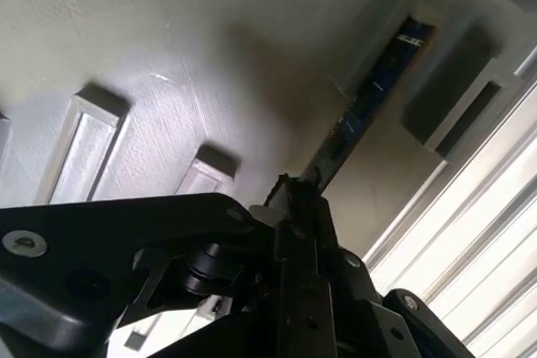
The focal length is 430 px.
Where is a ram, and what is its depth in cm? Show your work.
Location: (368, 98)
Edges: (311, 182), (422, 22)
Size in pixels = sqrt((422 - 311)^2 + (182 - 22)^2) = 195 px
True size ≈ 6.2 cm
Depth = focal length * true size / size in pixels = 430 * 6.2 / 195 = 13.7 cm
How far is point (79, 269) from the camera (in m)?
0.074
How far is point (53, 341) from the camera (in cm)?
6.6
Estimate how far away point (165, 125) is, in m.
0.164
